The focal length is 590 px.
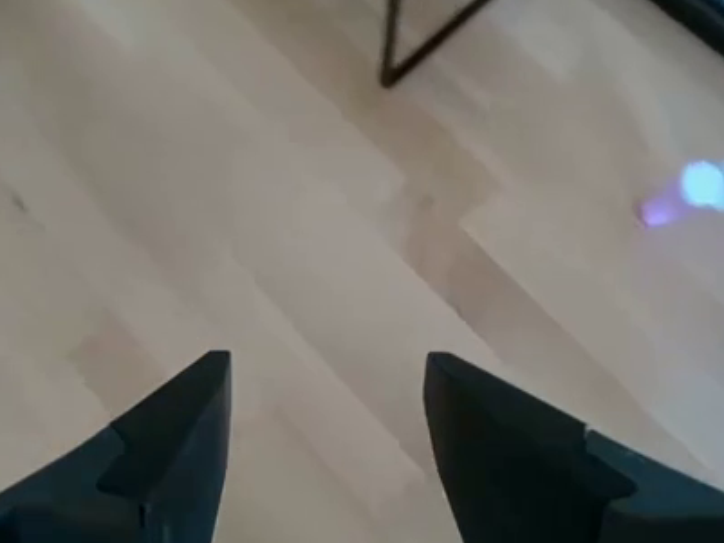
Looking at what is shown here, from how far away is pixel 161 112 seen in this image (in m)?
0.455

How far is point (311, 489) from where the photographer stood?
1.335 feet

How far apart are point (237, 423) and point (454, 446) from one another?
34.3 cm

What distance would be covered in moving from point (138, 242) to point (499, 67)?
1.029ft

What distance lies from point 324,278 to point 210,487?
356 millimetres

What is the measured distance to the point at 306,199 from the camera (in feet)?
1.464

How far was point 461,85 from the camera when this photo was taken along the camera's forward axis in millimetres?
468

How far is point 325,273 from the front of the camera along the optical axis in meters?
0.436

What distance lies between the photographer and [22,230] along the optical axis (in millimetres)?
432

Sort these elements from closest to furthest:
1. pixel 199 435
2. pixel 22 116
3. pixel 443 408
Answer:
pixel 199 435, pixel 443 408, pixel 22 116

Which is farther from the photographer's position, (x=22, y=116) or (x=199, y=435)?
(x=22, y=116)

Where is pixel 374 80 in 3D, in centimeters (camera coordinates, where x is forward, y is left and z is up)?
(46.6, -0.8, 15.2)

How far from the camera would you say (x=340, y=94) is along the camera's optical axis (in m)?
0.463

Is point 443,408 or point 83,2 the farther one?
point 83,2

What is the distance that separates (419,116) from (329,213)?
0.105 m

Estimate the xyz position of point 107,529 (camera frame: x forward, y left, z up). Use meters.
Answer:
(0.044, 0.020, -0.021)

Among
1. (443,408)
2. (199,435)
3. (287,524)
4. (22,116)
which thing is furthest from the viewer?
(22,116)

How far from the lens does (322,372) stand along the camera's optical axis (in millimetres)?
422

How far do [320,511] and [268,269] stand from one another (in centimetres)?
17.6

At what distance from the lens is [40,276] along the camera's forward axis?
1.398ft

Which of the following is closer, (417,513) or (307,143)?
(417,513)

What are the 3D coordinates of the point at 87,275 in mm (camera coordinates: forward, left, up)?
(428, 213, -3)

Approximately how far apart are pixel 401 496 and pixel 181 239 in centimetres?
24.7
